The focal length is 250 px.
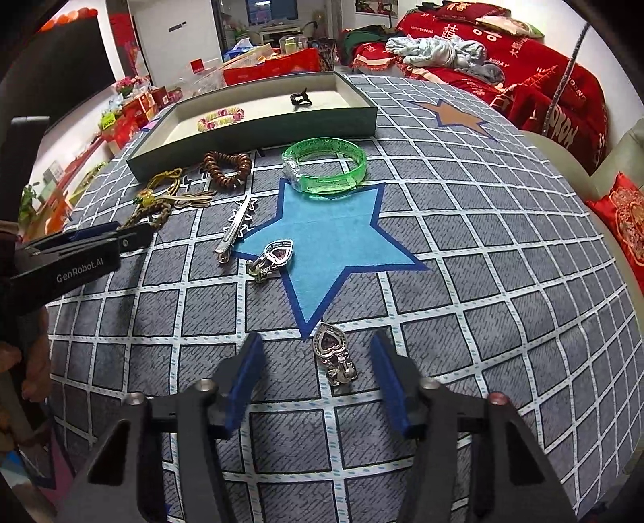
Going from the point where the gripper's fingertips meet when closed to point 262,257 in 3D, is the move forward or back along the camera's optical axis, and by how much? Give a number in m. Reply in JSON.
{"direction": "forward", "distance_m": 0.023}

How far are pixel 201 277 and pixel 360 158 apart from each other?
163mm

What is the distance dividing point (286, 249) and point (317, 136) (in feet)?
0.51

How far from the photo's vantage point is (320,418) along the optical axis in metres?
0.11

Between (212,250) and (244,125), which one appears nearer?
(212,250)

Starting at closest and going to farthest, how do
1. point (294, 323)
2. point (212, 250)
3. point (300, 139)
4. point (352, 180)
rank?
point (294, 323), point (212, 250), point (352, 180), point (300, 139)

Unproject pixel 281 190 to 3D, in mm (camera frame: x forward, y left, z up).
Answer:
(195, 28, 70)

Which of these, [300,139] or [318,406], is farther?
[300,139]

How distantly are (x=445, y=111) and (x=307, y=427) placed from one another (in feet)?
1.49

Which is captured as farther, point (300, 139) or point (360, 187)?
point (300, 139)

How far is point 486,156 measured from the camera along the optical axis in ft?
0.74

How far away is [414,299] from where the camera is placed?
0.450ft

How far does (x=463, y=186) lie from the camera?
19.2cm

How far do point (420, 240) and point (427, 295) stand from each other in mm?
43

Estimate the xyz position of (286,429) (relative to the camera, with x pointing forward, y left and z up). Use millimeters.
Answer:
(104, 14, -76)

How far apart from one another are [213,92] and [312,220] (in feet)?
1.16

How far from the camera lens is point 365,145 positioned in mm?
228

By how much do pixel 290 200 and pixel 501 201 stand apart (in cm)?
20.0

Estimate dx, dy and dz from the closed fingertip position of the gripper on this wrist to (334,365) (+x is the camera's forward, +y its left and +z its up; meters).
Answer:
(-0.011, -0.008, -0.009)

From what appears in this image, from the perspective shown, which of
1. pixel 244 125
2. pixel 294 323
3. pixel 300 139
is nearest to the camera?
pixel 294 323

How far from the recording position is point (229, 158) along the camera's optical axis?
8.50 inches

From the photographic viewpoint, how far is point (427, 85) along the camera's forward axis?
385mm

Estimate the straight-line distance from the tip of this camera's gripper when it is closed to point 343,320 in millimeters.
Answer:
19

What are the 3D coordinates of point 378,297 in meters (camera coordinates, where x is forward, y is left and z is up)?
(0.140, -0.036, -0.013)

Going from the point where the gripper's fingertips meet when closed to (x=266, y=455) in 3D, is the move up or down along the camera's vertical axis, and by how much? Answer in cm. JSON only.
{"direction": "down", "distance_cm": 5.3}

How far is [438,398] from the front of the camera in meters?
0.06

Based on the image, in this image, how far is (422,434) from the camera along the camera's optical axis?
55 millimetres
